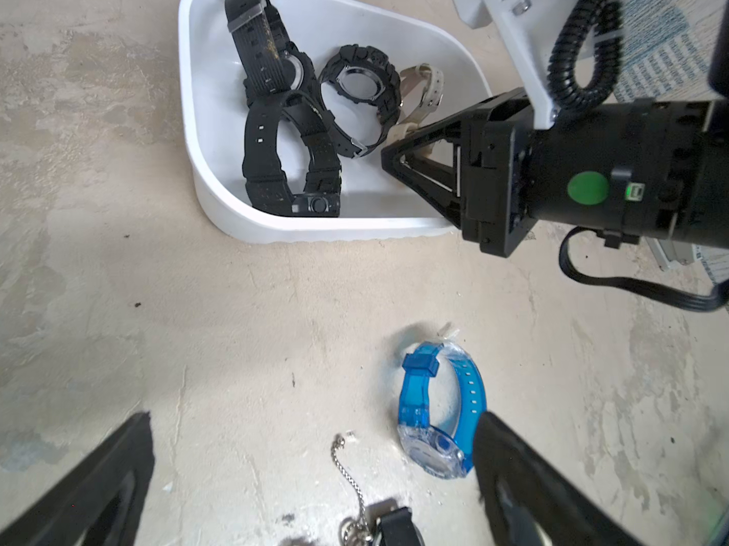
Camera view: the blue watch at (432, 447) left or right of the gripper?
Right.

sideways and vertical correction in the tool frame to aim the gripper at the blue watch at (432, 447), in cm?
Right by 6.9cm and down by 10.8cm.

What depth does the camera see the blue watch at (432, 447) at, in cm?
20.0cm.

